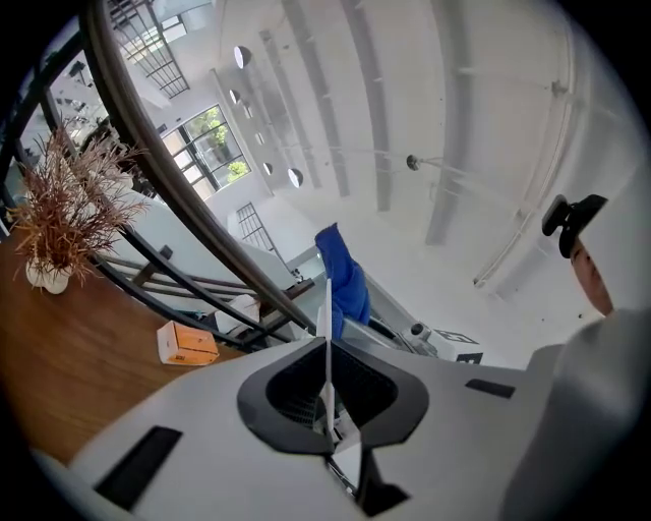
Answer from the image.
Estimate the camera's range to the surface at [400, 265].
1: 2.68 meters
2: 5.12 meters
1
Guess how far the cloth at [346, 274] is from the lens.
1: 0.15 meters
2: 0.08 meters
1
What is the distance between the camera and the surface at [356, 150]?
1: 4.77 meters
2: 2.92 meters
2
Depth comparison between the surface at [278, 187] and the surface at [295, 255]: which is farther?
1: the surface at [295, 255]
2: the surface at [278, 187]
2
The surface at [243, 188] and the surface at [435, 183]: which is further from the camera?
1: the surface at [435, 183]
2: the surface at [243, 188]
2
In the actual world, the surface at [435, 183] is how far from the cloth at [346, 274]?
1: 4.86 meters
2: 8.62 meters
3: 2.74 meters
3
